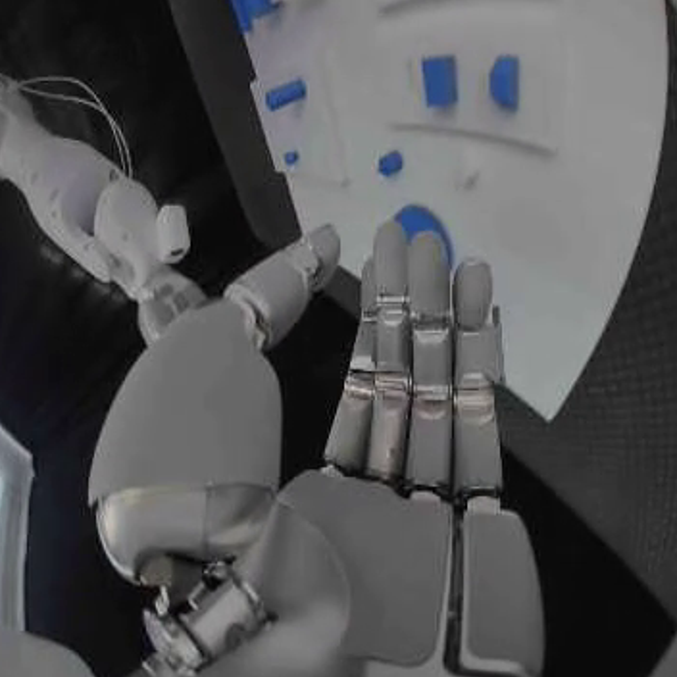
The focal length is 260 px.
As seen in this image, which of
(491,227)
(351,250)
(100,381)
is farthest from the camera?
(100,381)

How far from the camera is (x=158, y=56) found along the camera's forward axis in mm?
388

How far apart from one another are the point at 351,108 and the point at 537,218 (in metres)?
0.158

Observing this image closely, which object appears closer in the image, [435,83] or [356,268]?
[435,83]

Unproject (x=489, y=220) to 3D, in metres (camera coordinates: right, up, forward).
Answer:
(0.101, 0.061, 0.151)

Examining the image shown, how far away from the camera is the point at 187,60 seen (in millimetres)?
412

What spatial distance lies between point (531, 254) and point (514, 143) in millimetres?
57

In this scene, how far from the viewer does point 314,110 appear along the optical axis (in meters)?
0.213

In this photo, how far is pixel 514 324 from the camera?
174 millimetres

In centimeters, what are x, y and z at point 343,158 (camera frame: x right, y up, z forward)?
(0.7, 14.0, 23.2)

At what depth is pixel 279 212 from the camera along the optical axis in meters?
0.484

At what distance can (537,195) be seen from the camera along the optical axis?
117 millimetres

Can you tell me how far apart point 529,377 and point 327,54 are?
10.63 inches

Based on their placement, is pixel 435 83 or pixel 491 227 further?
pixel 491 227

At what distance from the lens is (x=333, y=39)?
154mm

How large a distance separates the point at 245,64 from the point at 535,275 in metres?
0.412

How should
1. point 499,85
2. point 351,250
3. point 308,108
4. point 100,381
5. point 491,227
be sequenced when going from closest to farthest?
point 499,85
point 491,227
point 308,108
point 351,250
point 100,381

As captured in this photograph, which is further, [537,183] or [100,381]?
[100,381]

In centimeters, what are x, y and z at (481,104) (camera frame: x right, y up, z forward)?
(7.9, 9.8, 10.7)

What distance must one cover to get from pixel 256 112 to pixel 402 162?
0.960 ft

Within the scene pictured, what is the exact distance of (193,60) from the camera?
0.395 m

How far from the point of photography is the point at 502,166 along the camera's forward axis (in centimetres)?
12.4

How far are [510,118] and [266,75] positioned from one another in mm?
276
